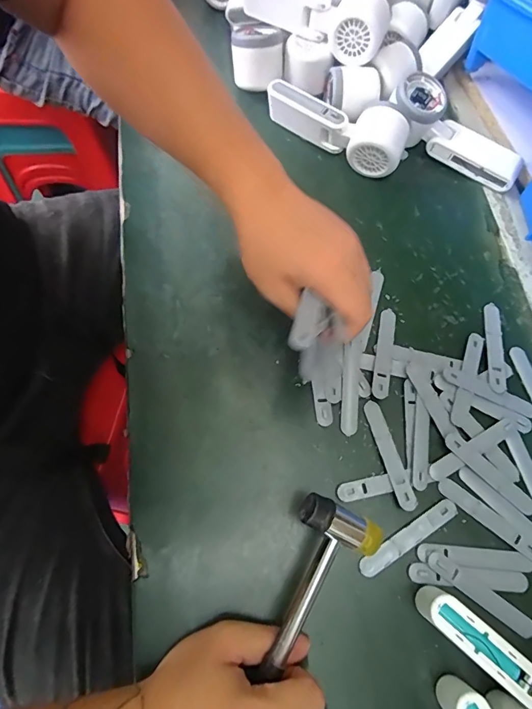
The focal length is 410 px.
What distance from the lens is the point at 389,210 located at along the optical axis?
0.459 meters

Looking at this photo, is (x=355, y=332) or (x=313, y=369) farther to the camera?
(x=313, y=369)

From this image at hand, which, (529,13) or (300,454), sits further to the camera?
(529,13)

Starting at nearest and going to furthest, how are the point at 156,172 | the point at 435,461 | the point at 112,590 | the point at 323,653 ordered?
the point at 323,653, the point at 435,461, the point at 112,590, the point at 156,172

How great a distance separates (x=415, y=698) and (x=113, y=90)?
529mm

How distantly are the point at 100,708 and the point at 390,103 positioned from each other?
0.577 m

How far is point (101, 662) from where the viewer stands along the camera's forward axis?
375 millimetres

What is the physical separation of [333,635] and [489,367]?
27.1 cm

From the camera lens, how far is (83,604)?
1.279 feet

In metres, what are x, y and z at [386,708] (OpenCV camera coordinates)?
(0.089, 0.262, 0.302)

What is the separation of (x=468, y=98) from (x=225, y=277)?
15.77 inches

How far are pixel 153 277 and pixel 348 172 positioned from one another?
259 millimetres

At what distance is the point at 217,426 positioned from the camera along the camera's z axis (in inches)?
14.40

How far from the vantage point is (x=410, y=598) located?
1.069 ft

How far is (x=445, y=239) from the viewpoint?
0.451 m

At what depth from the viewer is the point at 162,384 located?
1.233 ft

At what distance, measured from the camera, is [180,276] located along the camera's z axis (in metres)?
0.417

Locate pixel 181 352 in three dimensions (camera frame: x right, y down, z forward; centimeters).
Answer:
(-8.0, -0.2, 38.9)

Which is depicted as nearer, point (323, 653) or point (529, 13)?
point (323, 653)

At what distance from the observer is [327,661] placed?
308mm

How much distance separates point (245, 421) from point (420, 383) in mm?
166

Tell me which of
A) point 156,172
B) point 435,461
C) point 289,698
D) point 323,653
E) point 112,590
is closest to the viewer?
point 289,698

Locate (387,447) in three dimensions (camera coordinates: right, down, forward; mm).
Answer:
(107, 82, 362)
